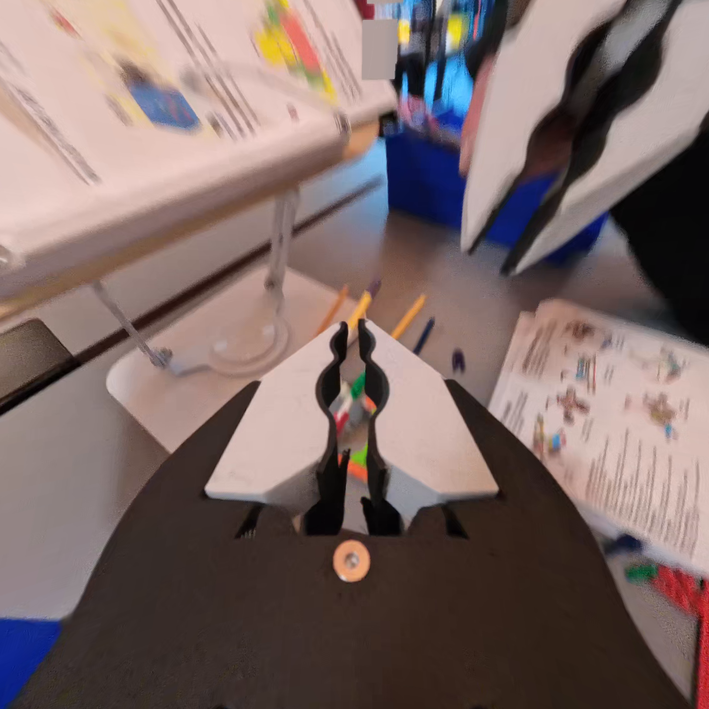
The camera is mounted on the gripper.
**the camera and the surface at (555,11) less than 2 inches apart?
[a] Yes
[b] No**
[b] No

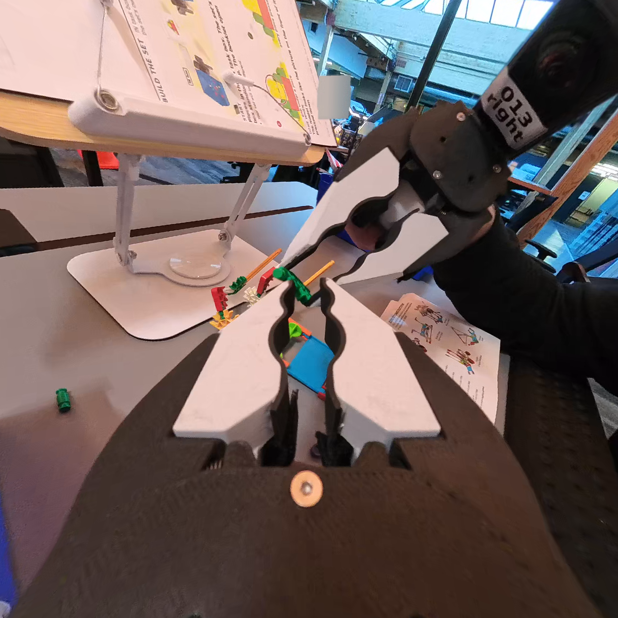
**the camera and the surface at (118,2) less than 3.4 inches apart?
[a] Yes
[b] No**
[b] No

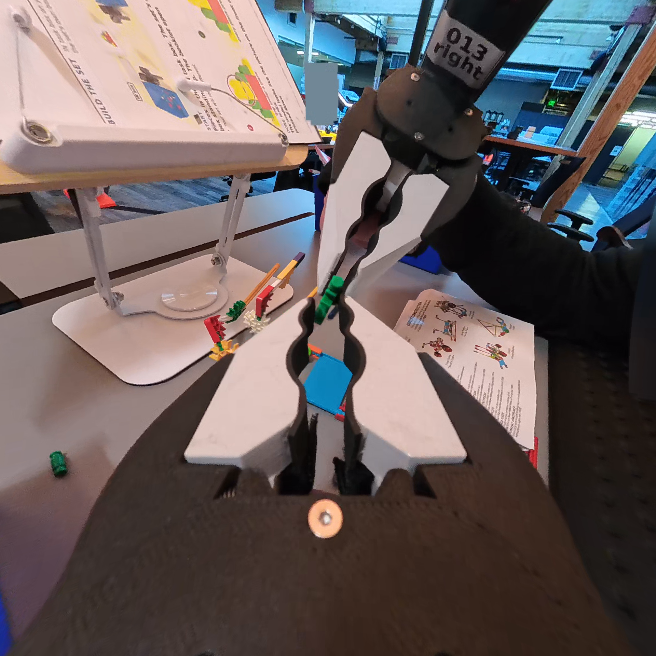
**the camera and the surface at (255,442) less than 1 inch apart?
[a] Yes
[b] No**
[b] No

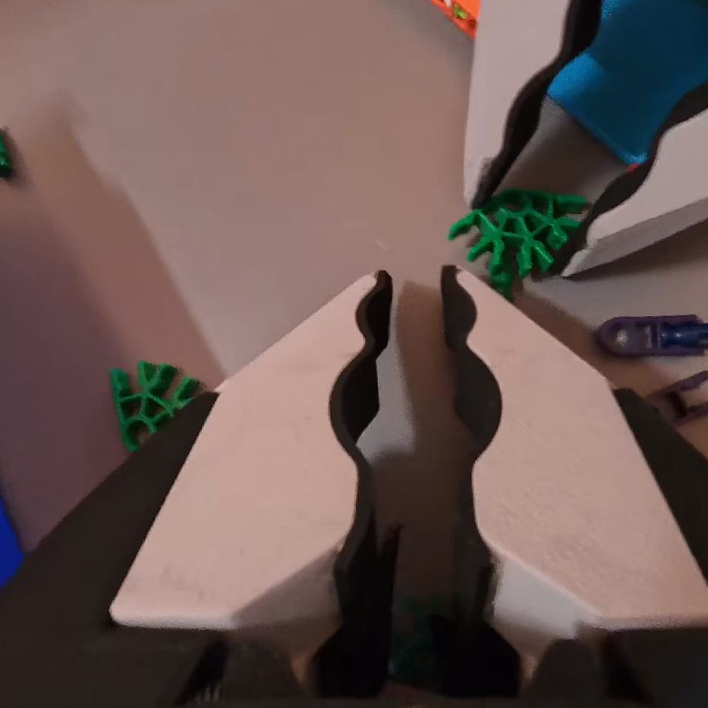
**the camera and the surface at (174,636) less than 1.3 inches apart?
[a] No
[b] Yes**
[a] No

